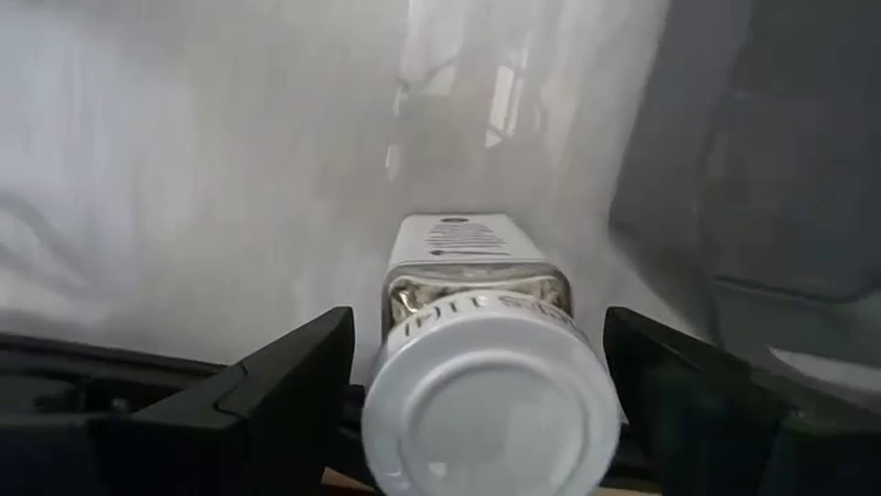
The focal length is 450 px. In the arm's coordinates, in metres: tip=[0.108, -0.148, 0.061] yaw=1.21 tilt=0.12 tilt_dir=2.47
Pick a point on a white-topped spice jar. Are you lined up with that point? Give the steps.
White-topped spice jar: at (482, 401)
Spot straight below the gripper: (484, 329)
Gap right in the picture ≈ -0.004 m
Gap up in the picture ≈ 0.000 m
Picture right, in the arm's axes = (cos(yaw), sin(yaw)) = (cos(1.21), sin(1.21)) = (0.353, 0.936)
Picture up, in the arm's axes = (-sin(yaw), cos(yaw)) = (-0.936, 0.353)
Move = gap right × picture right + gap up × picture up = -0.004 × (0.353, 0.936) + 0.000 × (-0.936, 0.353) = (-0.001, -0.004) m
New position = tip + move = (0.108, -0.148) + (-0.001, -0.004) = (0.107, -0.152) m
Distance to move = √((-0.001)² + (-0.004)²) = 0.004 m
Lined up (within 0.02 m)? 0.004 < 0.02, so yes
